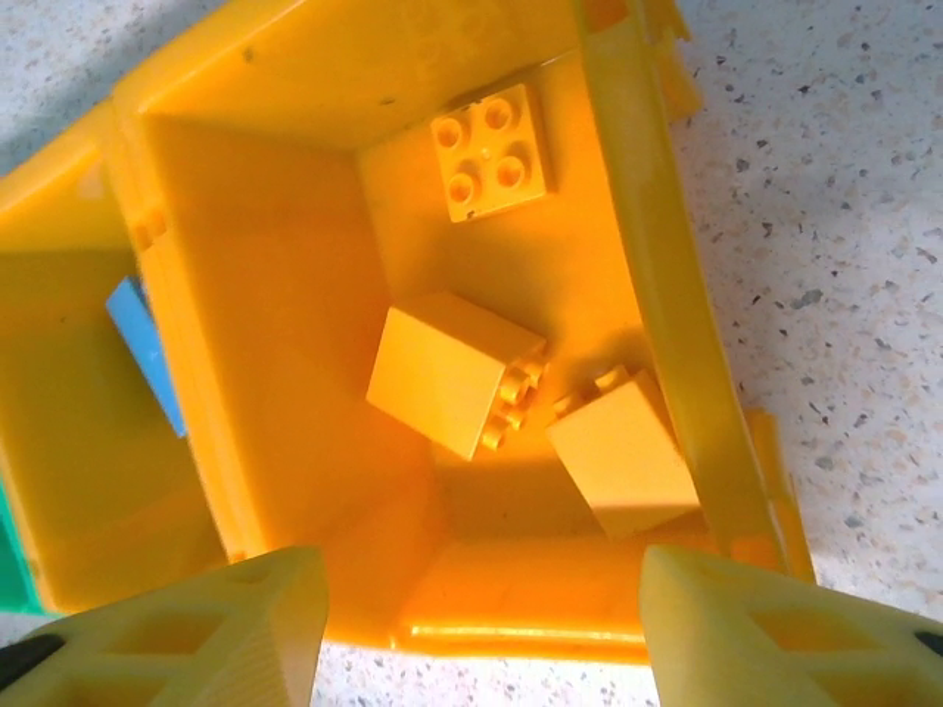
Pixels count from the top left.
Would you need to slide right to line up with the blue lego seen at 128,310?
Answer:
Nope
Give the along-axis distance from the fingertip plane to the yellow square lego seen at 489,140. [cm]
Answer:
Around 10.8 centimeters
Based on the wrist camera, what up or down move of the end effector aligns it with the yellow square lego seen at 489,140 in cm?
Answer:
5.5 centimeters up
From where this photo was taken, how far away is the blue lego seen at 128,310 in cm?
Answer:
Around 22.3 centimeters
